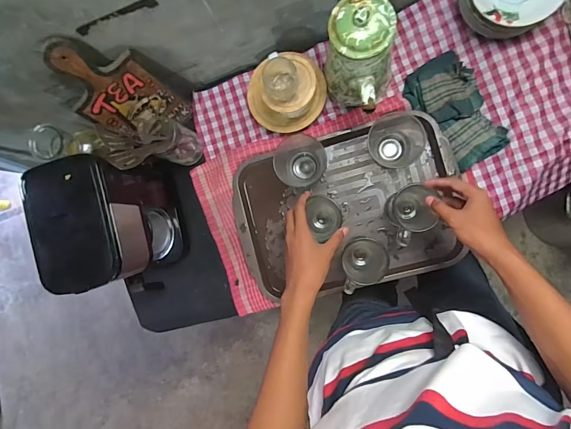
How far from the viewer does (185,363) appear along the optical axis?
1524mm

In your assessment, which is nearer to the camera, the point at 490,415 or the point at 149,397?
the point at 490,415

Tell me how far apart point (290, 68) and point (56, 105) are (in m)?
0.50

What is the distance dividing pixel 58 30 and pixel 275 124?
0.37 m

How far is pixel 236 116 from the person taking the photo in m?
0.75

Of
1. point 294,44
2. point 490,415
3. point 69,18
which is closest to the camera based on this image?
point 490,415

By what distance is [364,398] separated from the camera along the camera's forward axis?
0.36m

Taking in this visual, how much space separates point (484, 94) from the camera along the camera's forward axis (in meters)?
0.65

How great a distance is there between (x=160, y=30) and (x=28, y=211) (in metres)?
0.35

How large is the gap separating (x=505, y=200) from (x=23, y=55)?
841mm

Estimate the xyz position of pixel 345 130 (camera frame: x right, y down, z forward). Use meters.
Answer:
(0.121, -0.170, 0.706)

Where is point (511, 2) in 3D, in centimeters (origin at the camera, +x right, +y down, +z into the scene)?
(36.8, -34.5, 57.0)

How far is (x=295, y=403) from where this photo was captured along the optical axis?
0.41m

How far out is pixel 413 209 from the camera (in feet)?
2.06

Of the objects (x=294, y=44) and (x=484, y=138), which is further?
(x=294, y=44)

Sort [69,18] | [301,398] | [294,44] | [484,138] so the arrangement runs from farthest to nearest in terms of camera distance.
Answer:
1. [294,44]
2. [484,138]
3. [69,18]
4. [301,398]

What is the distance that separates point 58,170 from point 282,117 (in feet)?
1.27

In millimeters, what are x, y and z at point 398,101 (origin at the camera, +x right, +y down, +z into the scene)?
(223, -222, 687)

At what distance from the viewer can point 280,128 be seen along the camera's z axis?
0.70 m

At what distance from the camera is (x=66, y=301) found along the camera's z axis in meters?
1.61

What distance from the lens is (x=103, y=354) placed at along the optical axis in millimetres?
1577

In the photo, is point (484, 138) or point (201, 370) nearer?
point (484, 138)

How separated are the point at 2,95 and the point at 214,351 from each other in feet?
3.96
